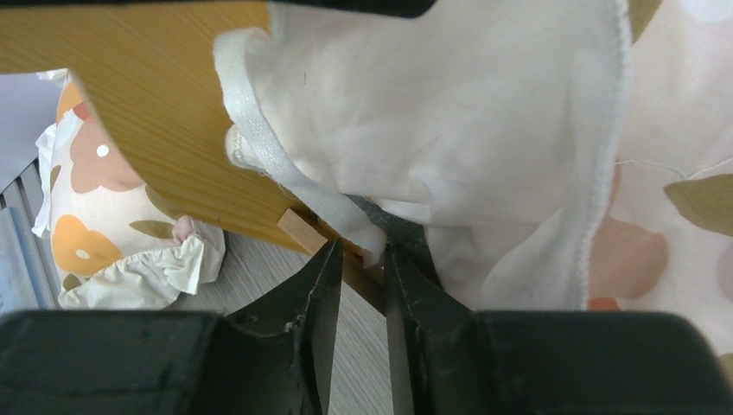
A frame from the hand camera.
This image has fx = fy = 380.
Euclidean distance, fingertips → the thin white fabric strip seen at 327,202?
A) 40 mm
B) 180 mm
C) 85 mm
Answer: A)
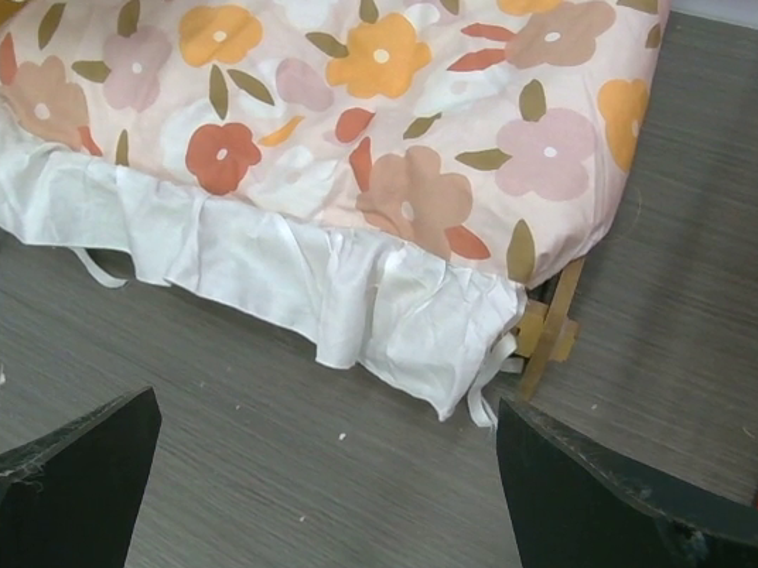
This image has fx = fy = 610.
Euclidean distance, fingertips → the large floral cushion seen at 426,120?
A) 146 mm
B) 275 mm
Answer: B)
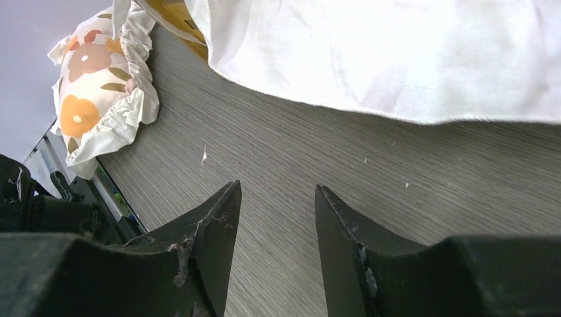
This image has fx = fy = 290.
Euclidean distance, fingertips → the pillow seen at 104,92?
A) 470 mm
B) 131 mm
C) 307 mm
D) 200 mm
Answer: C)
